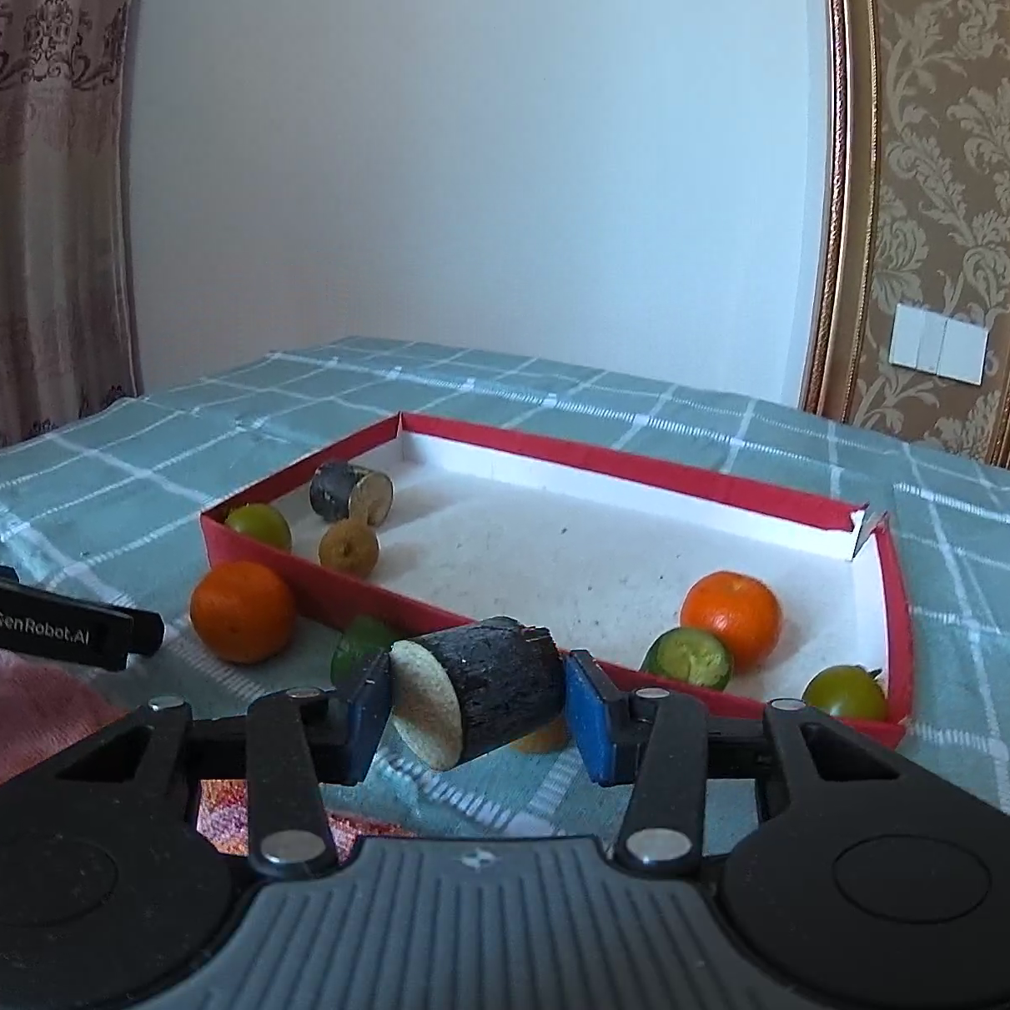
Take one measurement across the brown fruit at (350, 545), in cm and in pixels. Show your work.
Real size ≈ 2.7 cm
Endpoints: (322, 537), (378, 553)
Size in pixels = √((378 − 322)² + (553 − 537)²) = 58 px
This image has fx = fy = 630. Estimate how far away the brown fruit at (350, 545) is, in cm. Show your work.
Depth = focal length × real size / size in pixels = 630 × 2.7 / 58 = 29.3 cm
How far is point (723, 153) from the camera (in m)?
0.739
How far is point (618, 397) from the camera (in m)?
0.601
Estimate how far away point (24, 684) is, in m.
0.190
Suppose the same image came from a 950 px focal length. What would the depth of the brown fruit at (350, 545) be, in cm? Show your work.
Depth = focal length × real size / size in pixels = 950 × 2.7 / 58 = 44.2 cm
